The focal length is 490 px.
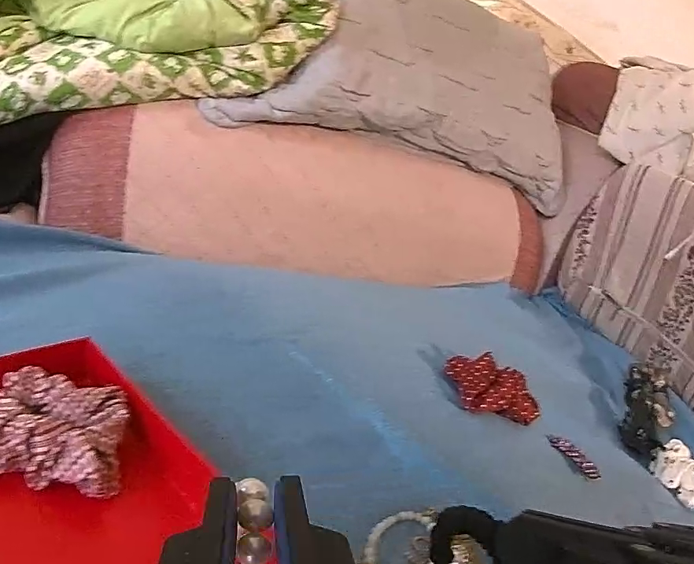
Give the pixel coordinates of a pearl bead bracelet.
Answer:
(251, 548)

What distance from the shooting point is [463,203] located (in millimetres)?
757

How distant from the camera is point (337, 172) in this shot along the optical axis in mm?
642

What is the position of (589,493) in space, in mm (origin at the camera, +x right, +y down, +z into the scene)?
(230, 176, 370)

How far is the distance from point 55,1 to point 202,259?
0.397 m

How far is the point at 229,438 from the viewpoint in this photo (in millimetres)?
293

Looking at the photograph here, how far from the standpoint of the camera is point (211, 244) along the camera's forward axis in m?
0.580

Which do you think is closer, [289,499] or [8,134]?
[289,499]

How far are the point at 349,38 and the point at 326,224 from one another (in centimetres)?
26.8

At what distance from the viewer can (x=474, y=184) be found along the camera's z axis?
2.551ft

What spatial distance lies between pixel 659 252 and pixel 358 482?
2.247 ft

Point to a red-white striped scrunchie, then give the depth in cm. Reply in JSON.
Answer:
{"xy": [59, 431], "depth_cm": 20.2}

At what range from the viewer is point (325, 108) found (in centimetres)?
60.5

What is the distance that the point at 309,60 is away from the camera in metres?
0.597

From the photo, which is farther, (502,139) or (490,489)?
(502,139)

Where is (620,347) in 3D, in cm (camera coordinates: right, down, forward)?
(48.1, 8.9, 74.2)

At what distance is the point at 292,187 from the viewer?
24.08 inches

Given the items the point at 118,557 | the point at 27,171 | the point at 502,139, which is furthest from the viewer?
the point at 502,139

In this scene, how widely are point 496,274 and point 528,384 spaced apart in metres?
0.314

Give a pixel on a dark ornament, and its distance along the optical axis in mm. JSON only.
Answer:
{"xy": [645, 403], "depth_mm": 521}
